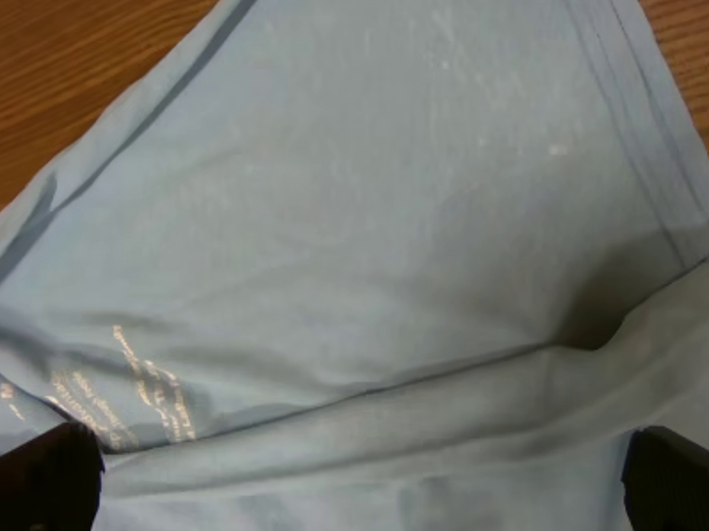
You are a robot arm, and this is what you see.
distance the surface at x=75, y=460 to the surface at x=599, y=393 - 20.2 centimetres.
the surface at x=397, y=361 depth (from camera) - 25.7 centimetres.
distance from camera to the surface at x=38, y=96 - 30.3 centimetres.
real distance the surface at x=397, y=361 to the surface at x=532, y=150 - 10.7 centimetres.
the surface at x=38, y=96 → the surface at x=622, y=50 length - 28.5 centimetres.
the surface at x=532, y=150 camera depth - 22.9 centimetres.
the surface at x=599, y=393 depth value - 23.2 centimetres.
